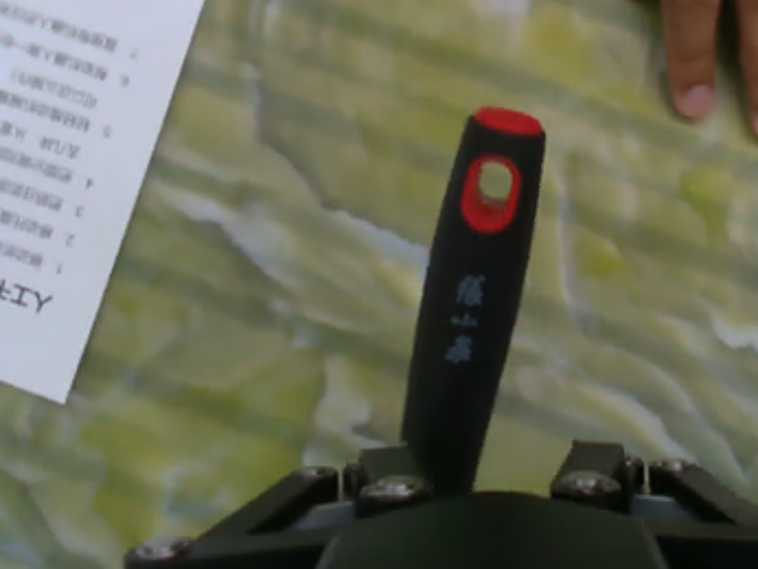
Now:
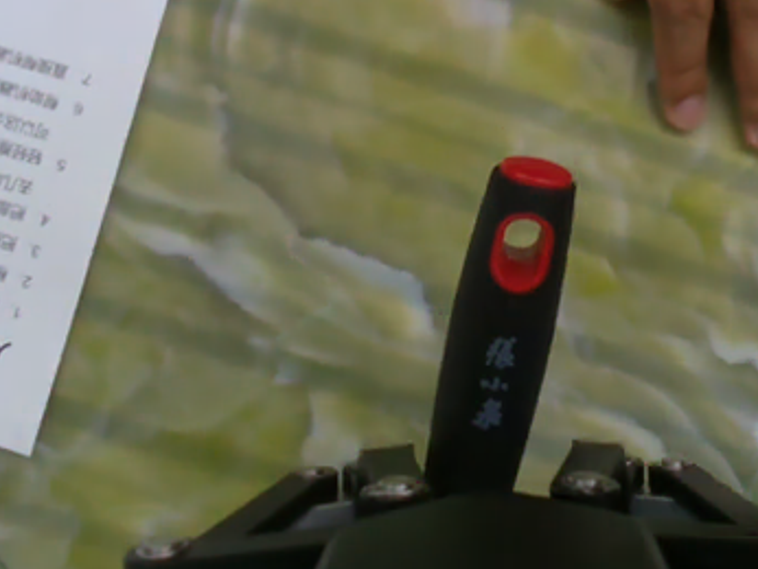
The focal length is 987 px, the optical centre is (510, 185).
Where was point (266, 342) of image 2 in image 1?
[286, 307]
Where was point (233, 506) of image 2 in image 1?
[249, 461]
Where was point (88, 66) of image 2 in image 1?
[136, 41]
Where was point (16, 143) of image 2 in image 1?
[67, 110]
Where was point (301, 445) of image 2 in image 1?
[315, 407]
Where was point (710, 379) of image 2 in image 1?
[712, 362]
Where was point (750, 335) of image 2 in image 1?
[752, 320]
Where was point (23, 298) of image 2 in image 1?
[65, 255]
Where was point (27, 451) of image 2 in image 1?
[61, 400]
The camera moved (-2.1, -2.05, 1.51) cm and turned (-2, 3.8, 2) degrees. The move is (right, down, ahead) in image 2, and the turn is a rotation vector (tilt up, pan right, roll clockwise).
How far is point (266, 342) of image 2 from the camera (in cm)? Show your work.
Match in image 1: (286, 307)
Lens distortion: small
Without the rotation = (286, 307) rotated by (2, -3.8, -2) degrees = (221, 283)
Disparity in y = 283 - 342 = -59 px
Pixels from centre = 283 - 185 = 98 px
Depth = (focal length × move down - pixels from centre × move ahead) / disparity = (987 × (-2.05) - 98 × 1.51) / (-59) = (-2023.35 - 147.98) / (-59) = -2171.33 / (-59) = 36.8 cm
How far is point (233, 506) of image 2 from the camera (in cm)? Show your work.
Match in image 1: (249, 461)
Lens distortion: small
Without the rotation = (249, 461) rotated by (2, -3.8, -2) degrees = (190, 439)
Disparity in y = 439 - 506 = -67 px
Pixels from centre = 439 - 185 = 254 px
Depth = (focal length × move down - pixels from centre × move ahead) / disparity = (987 × (-2.05) - 254 × 1.51) / (-67) = (-2023.35 - 383.54) / (-67) = -2406.89 / (-67) = 35.9 cm
